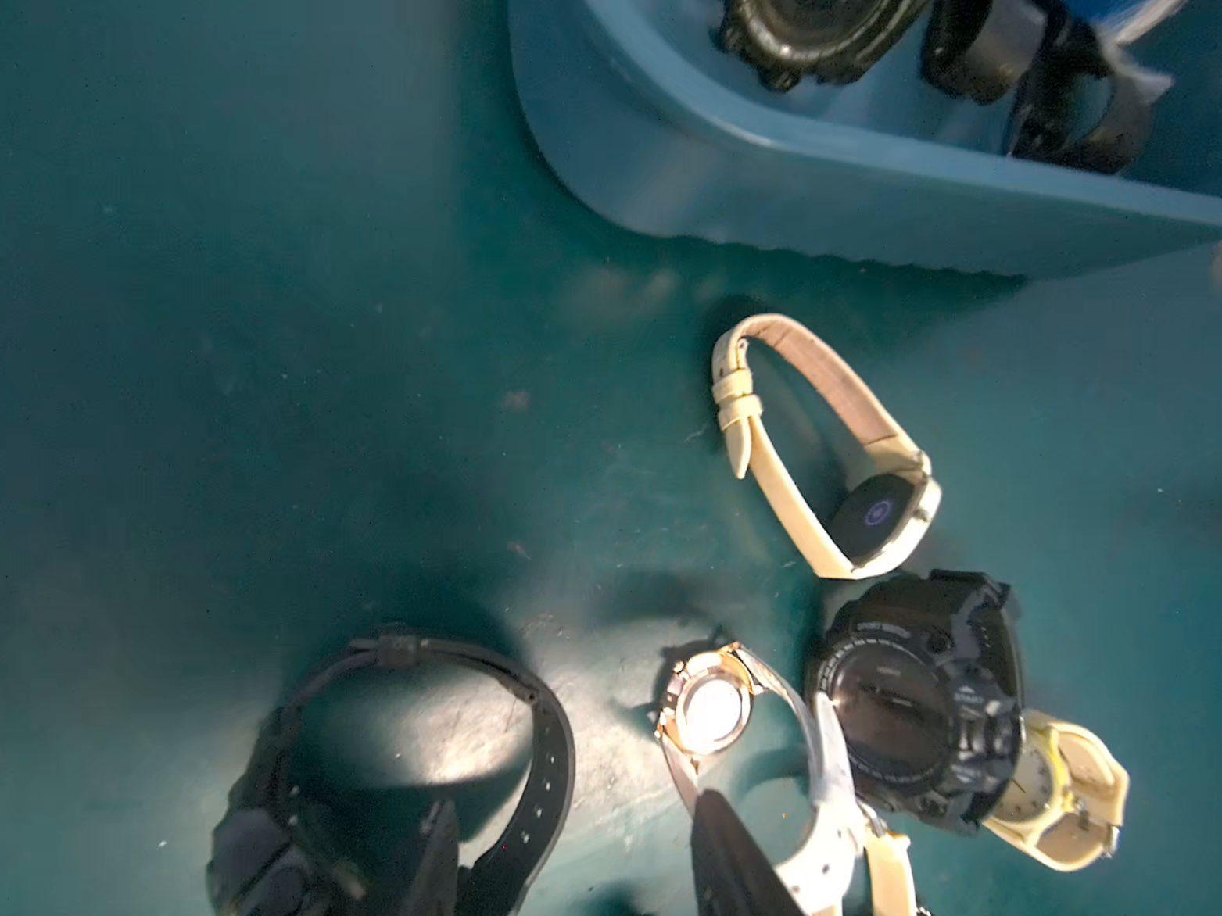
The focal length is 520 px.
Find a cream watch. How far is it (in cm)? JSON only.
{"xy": [1048, 809], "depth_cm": 16.9}
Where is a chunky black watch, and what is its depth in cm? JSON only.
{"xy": [912, 662], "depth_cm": 14.7}
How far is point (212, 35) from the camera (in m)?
0.12
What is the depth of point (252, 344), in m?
0.13
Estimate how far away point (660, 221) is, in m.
0.13
